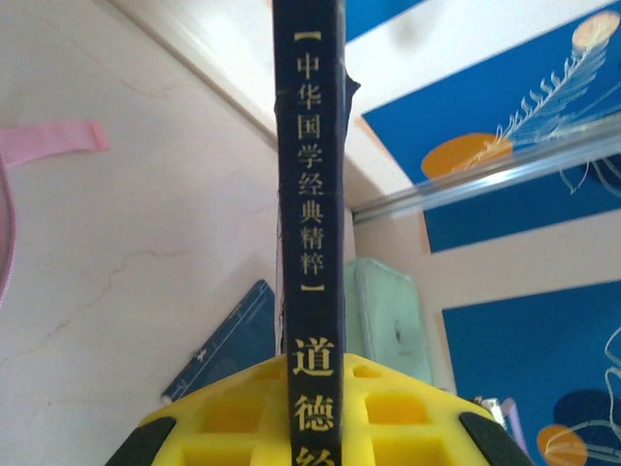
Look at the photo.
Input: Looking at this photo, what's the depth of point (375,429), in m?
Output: 0.060 m
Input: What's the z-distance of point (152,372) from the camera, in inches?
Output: 12.4 in
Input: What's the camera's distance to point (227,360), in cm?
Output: 38.0 cm
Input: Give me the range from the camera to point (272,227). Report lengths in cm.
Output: 53.0 cm
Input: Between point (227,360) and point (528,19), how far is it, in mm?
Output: 522 mm
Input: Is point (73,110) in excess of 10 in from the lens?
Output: yes
